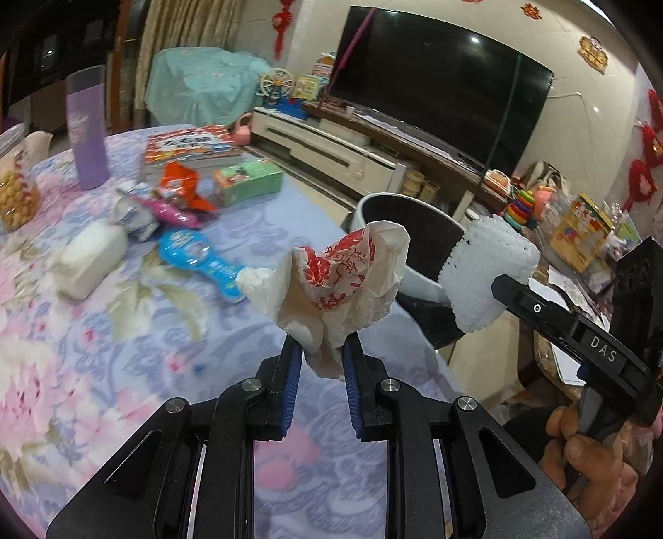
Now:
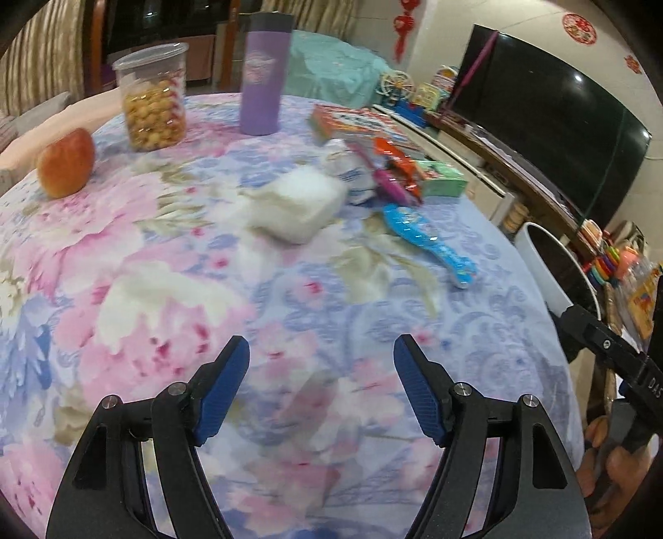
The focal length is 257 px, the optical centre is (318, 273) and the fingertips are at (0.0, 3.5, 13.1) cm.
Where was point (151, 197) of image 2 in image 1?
[10, 279]
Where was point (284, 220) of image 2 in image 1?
[65, 283]
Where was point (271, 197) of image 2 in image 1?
[58, 266]
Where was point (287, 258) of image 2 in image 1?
[77, 313]
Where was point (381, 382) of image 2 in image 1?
[136, 410]
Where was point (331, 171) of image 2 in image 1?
[114, 219]
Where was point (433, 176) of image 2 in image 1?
[235, 181]
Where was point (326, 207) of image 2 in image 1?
[96, 260]
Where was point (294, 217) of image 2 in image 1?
[69, 279]
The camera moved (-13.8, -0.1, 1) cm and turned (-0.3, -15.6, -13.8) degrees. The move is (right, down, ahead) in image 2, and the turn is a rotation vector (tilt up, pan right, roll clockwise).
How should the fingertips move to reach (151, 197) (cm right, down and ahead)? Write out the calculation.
Same point in image 1: (10, 279)
Lens distortion: too large to triangulate
Estimated depth ≈ 19.8 cm
Right of the camera ≈ -16.0 cm
Down from the camera ≈ -7.2 cm
Offset = (right, down, depth) - fingertips = (-16.0, -7.2, 19.8) - (0.0, 3.5, 13.1) = (-16.0, -10.7, 6.7) cm
Between the fingers? no
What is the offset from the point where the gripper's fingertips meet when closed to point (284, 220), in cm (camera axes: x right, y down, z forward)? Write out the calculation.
Same point in image 1: (65, 283)
Lens distortion: too large to triangulate
Estimated depth ≈ 17.2 cm
Right of the camera = (x - centre x) × depth / focal length = (284 - 318) × 17.2 / 257 = -2.3 cm
Down from the camera = (y - centre y) × depth / focal length = (220 - 273) × 17.2 / 257 = -3.5 cm
Offset = (right, down, depth) - fingertips = (-2.3, -3.5, 17.2) - (0.0, 3.5, 13.1) = (-2.3, -7.0, 4.1) cm
Between the fingers? no
